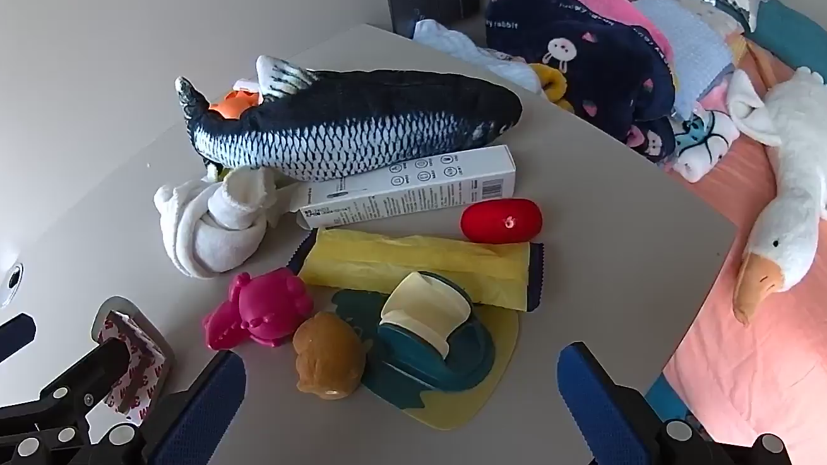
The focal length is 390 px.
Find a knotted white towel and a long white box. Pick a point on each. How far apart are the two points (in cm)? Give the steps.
Knotted white towel: at (211, 224), depth ≈ 22.4 cm
Long white box: at (407, 190), depth ≈ 23.9 cm
Difference across the image ≈ 12.5 cm
Depth difference = 23.9 - 22.4 = 1.5 cm
Straight-line distance = √(difference across the image² + depth difference²) = √(12.5² + 1.5²) = 12.6 cm
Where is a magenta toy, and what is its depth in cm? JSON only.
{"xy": [259, 311], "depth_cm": 19.2}
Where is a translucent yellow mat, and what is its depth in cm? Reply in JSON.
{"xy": [463, 404], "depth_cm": 18.5}
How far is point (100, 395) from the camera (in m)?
0.114
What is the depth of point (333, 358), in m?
0.179
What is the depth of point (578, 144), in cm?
27.8
